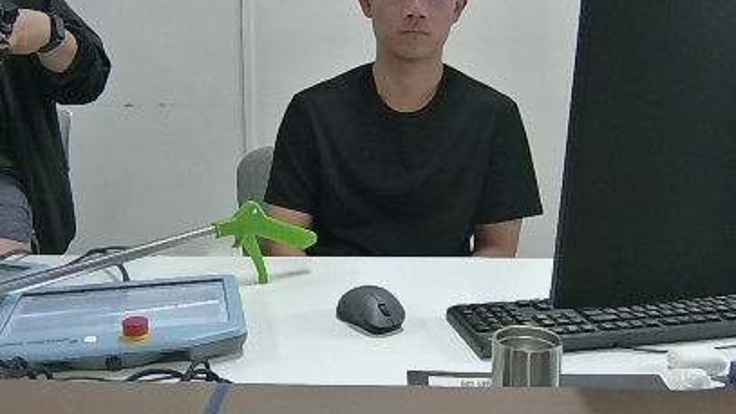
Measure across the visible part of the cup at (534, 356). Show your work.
Physical size ≈ 5.5 cm
Opposite edges: (492, 356), (561, 356)
Apparent size = 561 - 492 = 69 px
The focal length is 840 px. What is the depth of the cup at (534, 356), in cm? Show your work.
Distance = focal length * physical size / apparent size = 840 * 5.5 / 69 = 67.0 cm
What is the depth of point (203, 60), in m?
2.526
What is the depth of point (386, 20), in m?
1.474
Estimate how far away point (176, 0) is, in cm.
249.7
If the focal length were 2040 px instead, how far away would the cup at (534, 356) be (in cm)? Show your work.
Distance = focal length * physical size / apparent size = 2040 * 5.5 / 69 = 162.6 cm
